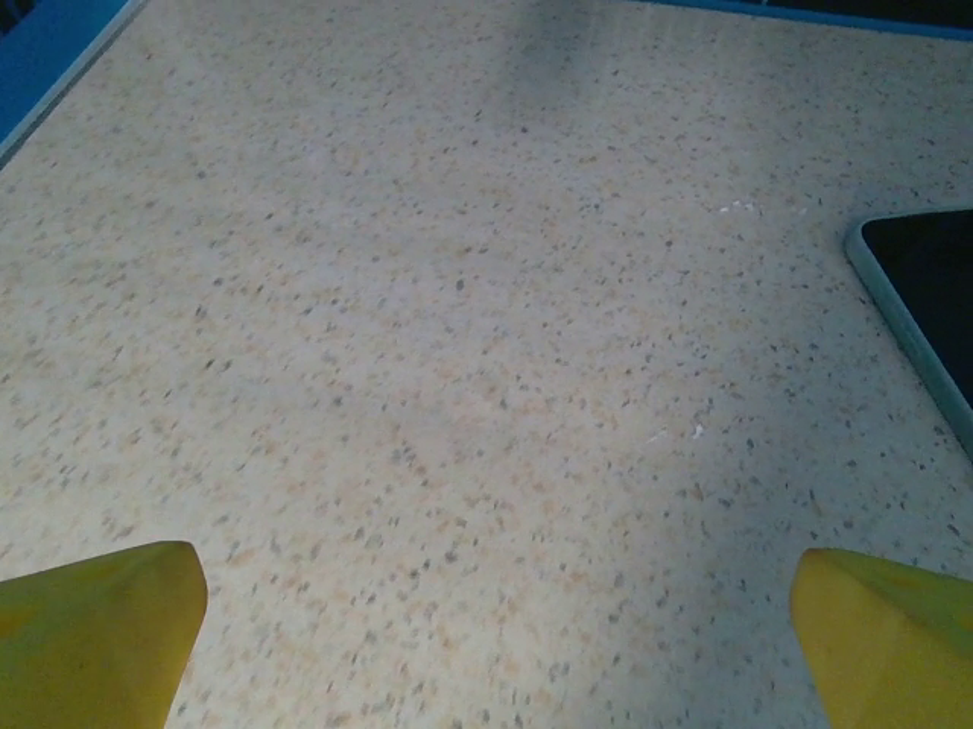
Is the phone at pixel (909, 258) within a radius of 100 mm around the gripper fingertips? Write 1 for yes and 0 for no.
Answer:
0
